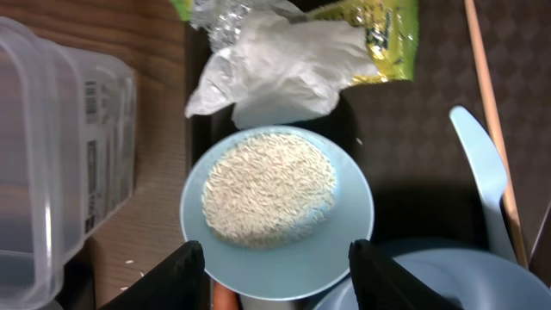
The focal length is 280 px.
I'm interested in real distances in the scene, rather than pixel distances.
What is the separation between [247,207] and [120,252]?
0.126 m

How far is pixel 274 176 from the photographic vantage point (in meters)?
0.198

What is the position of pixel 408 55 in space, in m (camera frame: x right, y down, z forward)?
(0.081, -0.062, 0.172)

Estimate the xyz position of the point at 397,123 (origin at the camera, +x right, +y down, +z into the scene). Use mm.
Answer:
(88, -24, 205)

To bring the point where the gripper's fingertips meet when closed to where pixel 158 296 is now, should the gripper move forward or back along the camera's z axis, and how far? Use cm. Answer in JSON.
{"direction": "back", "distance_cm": 3.3}

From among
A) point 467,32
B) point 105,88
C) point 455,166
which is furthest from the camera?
point 455,166

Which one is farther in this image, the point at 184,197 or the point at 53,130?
the point at 184,197

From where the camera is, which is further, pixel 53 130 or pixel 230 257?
pixel 230 257

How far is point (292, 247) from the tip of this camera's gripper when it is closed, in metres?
0.121

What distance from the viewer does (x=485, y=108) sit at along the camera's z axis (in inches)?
7.86

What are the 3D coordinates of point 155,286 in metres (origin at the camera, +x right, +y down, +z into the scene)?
(-0.028, 0.030, 0.064)

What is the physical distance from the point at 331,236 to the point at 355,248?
0.111 metres

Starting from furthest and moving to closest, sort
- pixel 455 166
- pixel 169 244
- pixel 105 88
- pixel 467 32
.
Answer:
pixel 169 244
pixel 455 166
pixel 467 32
pixel 105 88

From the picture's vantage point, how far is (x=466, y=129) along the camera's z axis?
0.203 metres

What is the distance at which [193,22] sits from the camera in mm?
180

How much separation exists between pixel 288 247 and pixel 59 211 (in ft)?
0.473

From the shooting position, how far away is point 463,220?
0.740 feet

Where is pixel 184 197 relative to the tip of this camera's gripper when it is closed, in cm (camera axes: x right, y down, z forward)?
(-5.7, -0.8, 7.9)

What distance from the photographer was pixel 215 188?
7.59 inches

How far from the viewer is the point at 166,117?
0.673 feet

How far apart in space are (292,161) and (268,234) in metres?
0.063

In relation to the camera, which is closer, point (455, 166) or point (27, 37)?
point (27, 37)

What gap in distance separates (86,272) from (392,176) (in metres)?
0.268

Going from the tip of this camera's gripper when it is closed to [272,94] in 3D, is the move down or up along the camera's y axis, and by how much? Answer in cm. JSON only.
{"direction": "up", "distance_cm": 7.1}

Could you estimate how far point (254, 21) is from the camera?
15.5 centimetres

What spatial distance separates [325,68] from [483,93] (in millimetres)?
121

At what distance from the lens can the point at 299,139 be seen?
17.6 centimetres
